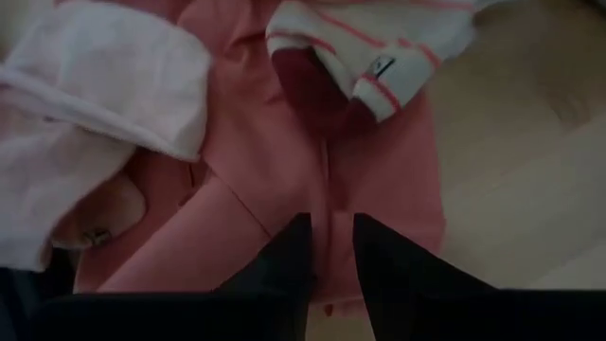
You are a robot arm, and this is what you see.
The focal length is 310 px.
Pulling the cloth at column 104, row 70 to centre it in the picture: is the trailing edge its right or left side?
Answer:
left
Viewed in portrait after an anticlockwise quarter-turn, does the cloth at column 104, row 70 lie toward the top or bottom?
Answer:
bottom
